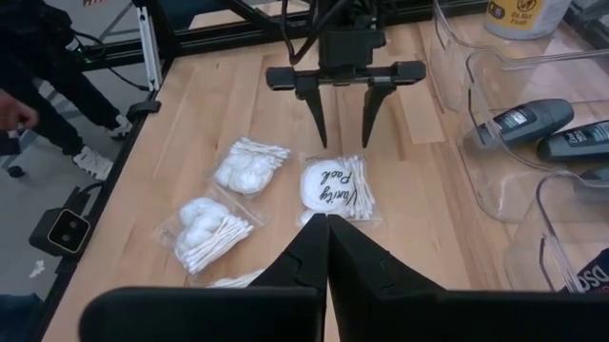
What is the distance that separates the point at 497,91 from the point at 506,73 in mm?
44

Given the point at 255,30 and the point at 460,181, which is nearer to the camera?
the point at 460,181

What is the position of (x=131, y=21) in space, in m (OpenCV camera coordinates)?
(-1.575, -1.403, 2.818)

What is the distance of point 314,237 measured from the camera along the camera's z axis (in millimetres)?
83

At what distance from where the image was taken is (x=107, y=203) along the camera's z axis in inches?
16.80

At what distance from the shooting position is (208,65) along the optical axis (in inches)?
23.90

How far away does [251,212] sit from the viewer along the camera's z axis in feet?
1.241

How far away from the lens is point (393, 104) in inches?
17.98

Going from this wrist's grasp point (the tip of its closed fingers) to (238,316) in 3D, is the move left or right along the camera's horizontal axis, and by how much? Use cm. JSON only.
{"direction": "left", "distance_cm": 1.8}

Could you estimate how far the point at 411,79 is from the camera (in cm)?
34.2

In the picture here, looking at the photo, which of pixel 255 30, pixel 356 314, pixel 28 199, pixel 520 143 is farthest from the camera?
pixel 28 199

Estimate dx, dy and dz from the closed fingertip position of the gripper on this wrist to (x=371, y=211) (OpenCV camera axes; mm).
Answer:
(67, 25, 237)

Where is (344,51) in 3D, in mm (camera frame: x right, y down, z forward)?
(42, -121, 307)

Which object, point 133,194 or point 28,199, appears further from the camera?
point 28,199

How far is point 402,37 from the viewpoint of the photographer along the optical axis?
21.98 inches

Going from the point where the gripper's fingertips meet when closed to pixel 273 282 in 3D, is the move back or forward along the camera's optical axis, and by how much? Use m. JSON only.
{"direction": "back", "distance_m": 0.050}

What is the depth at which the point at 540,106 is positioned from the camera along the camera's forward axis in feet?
1.146

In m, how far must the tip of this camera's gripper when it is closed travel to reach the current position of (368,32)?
0.246

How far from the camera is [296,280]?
0.061m

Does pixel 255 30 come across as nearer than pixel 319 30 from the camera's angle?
No

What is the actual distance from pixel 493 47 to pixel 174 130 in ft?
1.752

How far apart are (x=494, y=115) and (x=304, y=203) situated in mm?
287

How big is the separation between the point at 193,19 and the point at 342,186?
0.633m

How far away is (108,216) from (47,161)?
73.06 inches

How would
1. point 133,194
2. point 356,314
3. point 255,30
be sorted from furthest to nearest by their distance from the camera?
point 255,30 → point 133,194 → point 356,314

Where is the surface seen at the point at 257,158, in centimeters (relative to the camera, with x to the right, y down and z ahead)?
(-5.9, -1.9, 40.4)

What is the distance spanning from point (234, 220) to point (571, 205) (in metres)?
0.364
